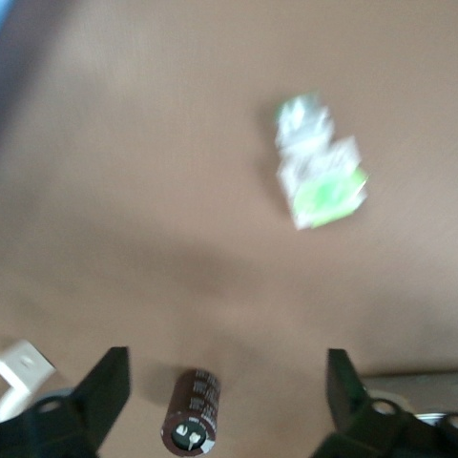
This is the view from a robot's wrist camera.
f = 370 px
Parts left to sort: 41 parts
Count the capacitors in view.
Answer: One capacitor
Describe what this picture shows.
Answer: A dark brown cylindrical capacitor lies between two black gripper fingers on a brown surface, with a blurry white-and-green object further away and part of a white object at the left edge.
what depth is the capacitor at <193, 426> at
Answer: 19.6 cm or so.
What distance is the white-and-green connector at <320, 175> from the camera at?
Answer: Around 18.5 cm.
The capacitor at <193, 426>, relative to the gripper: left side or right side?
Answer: Should be left.
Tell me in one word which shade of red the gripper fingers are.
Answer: Black
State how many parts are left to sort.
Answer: 41 parts
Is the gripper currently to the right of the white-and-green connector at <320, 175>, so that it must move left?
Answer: No
